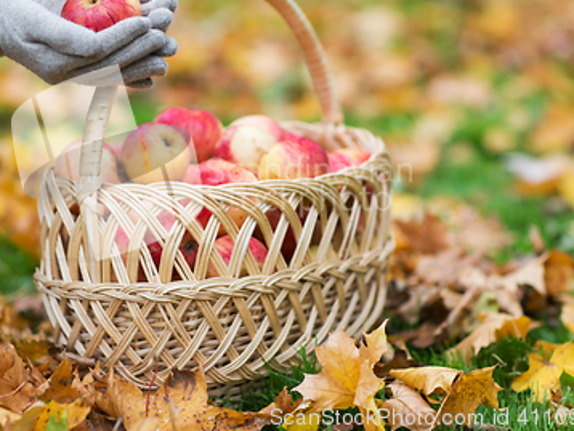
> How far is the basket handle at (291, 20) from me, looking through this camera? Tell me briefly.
Along the camera's viewing axis, the basket handle at (291, 20) is 100.1cm out.
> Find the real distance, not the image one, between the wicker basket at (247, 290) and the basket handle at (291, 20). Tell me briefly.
The Euclidean distance from the wicker basket at (247, 290) to the basket handle at (291, 20) measures 32.6cm.
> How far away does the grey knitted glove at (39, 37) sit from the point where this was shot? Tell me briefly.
Measured from the camera, the grey knitted glove at (39, 37) is 76.6cm away.
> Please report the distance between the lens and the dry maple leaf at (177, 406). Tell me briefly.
The distance between the lens and the dry maple leaf at (177, 406) is 77.2cm.
